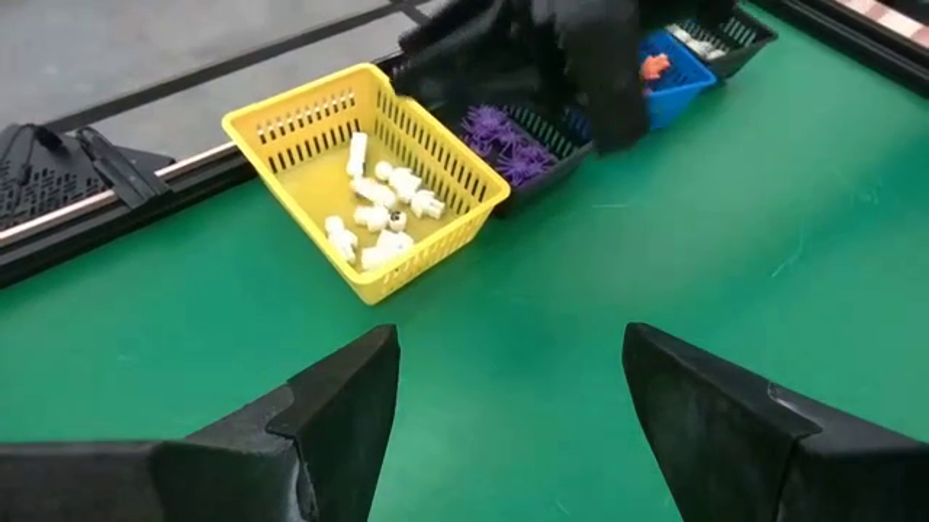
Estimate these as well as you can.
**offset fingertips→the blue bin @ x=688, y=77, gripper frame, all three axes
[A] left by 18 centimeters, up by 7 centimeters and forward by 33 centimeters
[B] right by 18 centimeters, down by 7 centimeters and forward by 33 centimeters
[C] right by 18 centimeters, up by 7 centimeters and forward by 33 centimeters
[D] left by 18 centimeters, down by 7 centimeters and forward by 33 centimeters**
[C] right by 18 centimeters, up by 7 centimeters and forward by 33 centimeters

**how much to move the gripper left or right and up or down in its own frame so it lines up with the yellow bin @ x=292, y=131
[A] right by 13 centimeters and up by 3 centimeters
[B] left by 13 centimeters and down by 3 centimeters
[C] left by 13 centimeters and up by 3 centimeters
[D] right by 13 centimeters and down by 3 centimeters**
[C] left by 13 centimeters and up by 3 centimeters

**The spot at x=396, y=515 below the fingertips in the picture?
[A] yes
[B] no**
[A] yes

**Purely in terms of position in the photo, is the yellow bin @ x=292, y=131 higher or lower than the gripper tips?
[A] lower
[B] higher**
[B] higher

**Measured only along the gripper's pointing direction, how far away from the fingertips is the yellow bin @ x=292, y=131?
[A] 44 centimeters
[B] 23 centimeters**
[B] 23 centimeters

